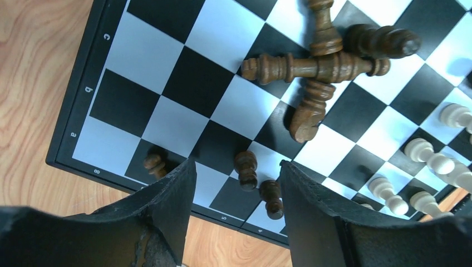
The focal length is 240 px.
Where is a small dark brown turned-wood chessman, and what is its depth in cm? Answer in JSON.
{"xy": [374, 44], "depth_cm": 11.3}
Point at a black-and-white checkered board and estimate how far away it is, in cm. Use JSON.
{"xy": [176, 107], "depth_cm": 14.3}
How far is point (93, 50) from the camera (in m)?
0.125
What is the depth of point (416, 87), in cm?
15.1
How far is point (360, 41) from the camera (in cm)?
12.3
